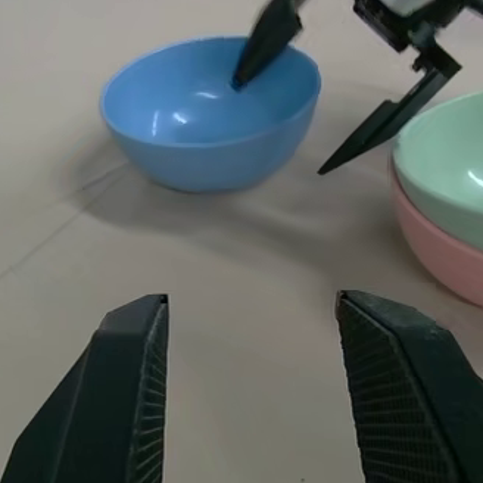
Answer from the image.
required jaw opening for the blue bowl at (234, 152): 12 cm
